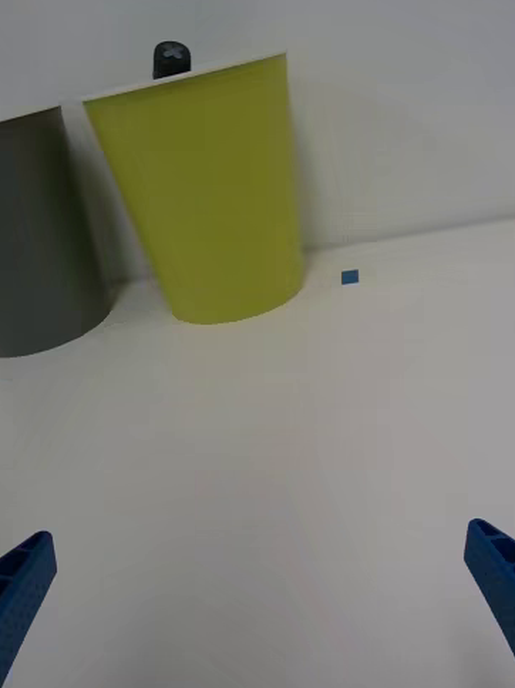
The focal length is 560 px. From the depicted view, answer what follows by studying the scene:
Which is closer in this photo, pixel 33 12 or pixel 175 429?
pixel 175 429

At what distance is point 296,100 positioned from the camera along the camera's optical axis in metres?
0.642

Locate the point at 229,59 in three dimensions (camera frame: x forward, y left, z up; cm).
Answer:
(62.5, 3.0, 30.9)

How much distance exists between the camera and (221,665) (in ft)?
0.810

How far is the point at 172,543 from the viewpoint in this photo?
32.1 cm

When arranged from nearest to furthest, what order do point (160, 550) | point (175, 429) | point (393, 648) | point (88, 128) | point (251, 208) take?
point (393, 648) < point (160, 550) < point (175, 429) < point (251, 208) < point (88, 128)

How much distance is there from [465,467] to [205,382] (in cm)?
23.3

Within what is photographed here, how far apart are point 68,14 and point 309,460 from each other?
1.801 ft

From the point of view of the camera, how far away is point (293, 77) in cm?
63.0

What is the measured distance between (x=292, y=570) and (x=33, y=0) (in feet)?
2.084

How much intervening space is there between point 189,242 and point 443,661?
0.417m

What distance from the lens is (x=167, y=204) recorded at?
52.5cm

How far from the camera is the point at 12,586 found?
12.5cm

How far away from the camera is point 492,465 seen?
325mm

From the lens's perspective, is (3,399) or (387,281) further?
(387,281)

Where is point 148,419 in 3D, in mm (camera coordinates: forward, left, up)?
(449, 88, -61)

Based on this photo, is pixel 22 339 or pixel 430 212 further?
pixel 430 212

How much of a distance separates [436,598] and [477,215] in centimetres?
55.4

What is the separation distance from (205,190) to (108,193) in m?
0.247

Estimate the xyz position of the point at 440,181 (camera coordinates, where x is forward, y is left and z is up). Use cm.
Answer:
(67.7, -21.9, 19.3)

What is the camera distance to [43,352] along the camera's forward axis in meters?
0.614

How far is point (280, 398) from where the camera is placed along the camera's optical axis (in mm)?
437

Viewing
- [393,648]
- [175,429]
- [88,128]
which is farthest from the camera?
[88,128]
